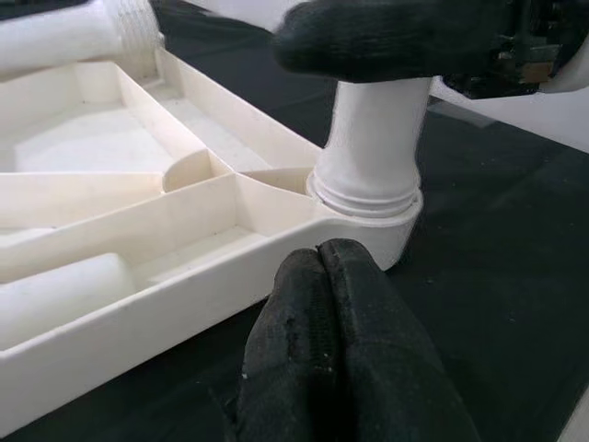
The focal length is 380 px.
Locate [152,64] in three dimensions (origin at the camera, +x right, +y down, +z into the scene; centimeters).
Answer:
(-13.0, -13.8, 33.3)

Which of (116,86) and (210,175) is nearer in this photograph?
(210,175)

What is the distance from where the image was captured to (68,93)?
29.0 centimetres

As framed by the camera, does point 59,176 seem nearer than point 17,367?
No

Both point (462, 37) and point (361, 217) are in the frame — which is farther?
point (361, 217)

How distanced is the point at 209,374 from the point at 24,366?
56 mm

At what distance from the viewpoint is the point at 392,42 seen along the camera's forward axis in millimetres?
89

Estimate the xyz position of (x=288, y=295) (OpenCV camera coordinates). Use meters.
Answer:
(-0.002, 0.014, 0.069)

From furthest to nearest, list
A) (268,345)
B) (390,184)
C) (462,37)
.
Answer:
(390,184) > (462,37) > (268,345)

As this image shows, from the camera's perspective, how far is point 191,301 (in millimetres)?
125

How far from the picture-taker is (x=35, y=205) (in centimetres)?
17.4

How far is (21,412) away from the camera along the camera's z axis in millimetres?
107

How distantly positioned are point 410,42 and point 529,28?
35 millimetres

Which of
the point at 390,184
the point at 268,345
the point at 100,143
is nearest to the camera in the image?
the point at 268,345

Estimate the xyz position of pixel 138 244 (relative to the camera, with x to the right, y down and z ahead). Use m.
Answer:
(-0.068, 0.010, 0.159)

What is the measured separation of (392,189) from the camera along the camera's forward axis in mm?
148

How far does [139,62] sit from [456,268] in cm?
30.3

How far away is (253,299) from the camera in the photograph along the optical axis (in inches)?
5.79

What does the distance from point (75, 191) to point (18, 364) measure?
0.09 meters

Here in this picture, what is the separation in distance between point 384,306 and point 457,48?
0.07 meters

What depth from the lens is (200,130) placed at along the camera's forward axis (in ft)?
0.90

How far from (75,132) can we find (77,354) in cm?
21.1

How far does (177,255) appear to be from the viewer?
0.17 meters
